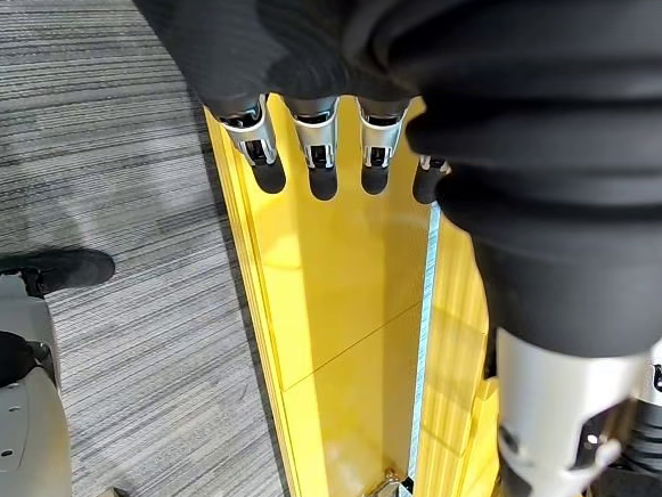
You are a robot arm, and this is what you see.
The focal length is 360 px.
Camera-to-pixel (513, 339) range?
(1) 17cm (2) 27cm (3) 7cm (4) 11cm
(3)
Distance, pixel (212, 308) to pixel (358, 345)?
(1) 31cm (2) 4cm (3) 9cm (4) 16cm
(1)
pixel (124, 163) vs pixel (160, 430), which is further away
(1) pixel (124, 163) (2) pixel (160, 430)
(2)
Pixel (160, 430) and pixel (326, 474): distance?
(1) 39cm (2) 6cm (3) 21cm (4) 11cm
(1)
